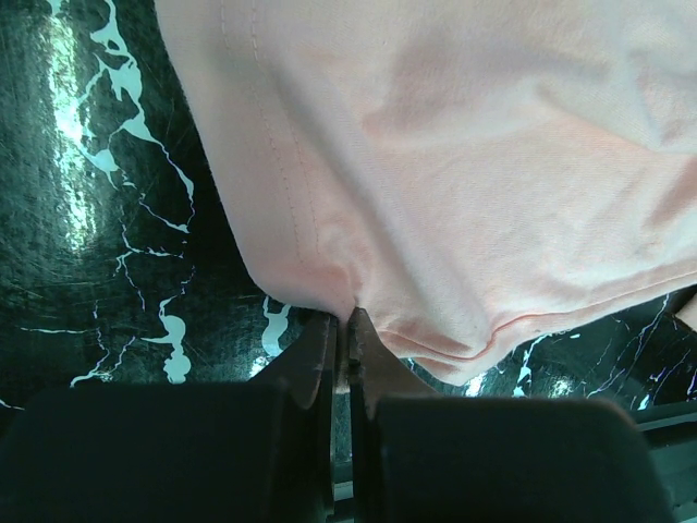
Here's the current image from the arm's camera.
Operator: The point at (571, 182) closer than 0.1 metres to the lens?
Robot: No.
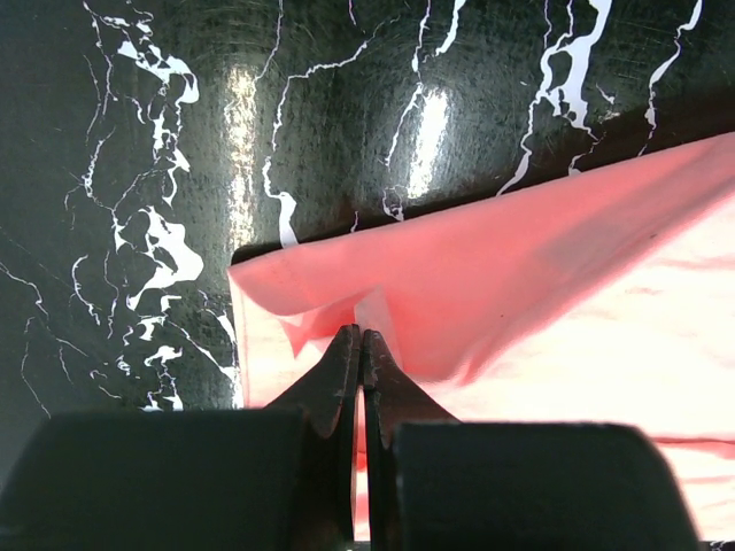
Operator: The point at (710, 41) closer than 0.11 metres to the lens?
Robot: No.
